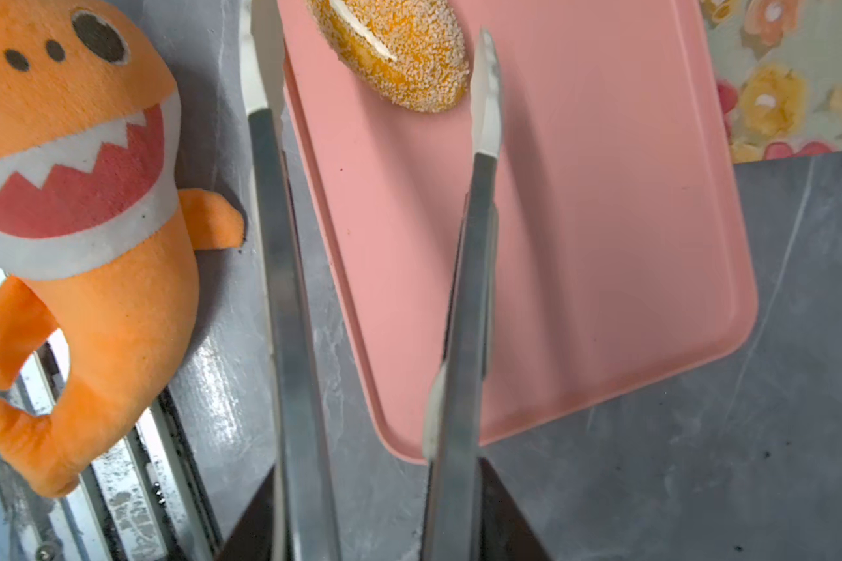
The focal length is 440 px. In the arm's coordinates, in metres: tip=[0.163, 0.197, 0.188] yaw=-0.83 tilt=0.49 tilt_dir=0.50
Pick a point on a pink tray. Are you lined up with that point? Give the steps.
Pink tray: at (624, 268)
Going straight down, the gripper lands at: (373, 480)
Gap right in the picture ≈ 0.190 m
Gap up in the picture ≈ 0.027 m
Picture right, in the arm's axes = (cos(yaw), sin(yaw)) = (cos(-0.83), sin(-0.83)) = (0.675, -0.738)
Picture up, in the arm's axes = (-sin(yaw), cos(yaw)) = (0.738, 0.675)
Move = gap right · picture right + gap up · picture up = 0.190 · (0.675, -0.738) + 0.027 · (0.738, 0.675) = (0.148, -0.122) m
Goal = tip + move = (0.163, 0.197) + (0.148, -0.122) = (0.311, 0.075) m
Distance to move = √(0.148² + (-0.122)²) = 0.192 m
Lined up (within 0.02 m)? 0.192 ≥ 0.02, so no
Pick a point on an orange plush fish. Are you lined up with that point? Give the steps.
Orange plush fish: at (3, 103)
Going straight down, the gripper lands at: (373, 480)
Gap right in the picture ≈ -0.124 m
Gap up in the picture ≈ 0.094 m
Picture right, in the arm's axes = (cos(yaw), sin(yaw)) = (cos(-0.83), sin(-0.83)) = (0.675, -0.738)
Picture up, in the arm's axes = (-sin(yaw), cos(yaw)) = (0.738, 0.675)
Move = gap right · picture right + gap up · picture up = -0.124 · (0.675, -0.738) + 0.094 · (0.738, 0.675) = (-0.014, 0.155) m
Goal = tip + move = (0.163, 0.197) + (-0.014, 0.155) = (0.149, 0.352) m
Distance to move = √((-0.014)² + 0.155²) = 0.156 m
Lined up (within 0.02 m)? 0.156 ≥ 0.02, so no
